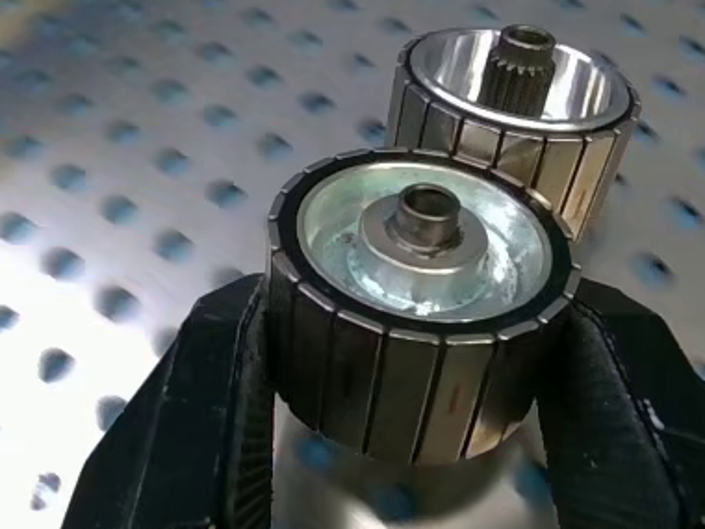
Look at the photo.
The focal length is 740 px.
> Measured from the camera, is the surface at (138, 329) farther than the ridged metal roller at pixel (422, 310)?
yep
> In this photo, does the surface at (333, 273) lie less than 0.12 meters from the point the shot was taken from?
yep
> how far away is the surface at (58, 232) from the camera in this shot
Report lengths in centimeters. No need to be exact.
It's roughly 14 centimeters from the lens.
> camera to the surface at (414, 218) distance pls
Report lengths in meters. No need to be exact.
Estimated at 0.08 meters.
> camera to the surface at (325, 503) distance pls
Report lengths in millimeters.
That's 113 millimeters.
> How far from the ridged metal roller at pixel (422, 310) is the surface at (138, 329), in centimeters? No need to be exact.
roughly 7 centimeters
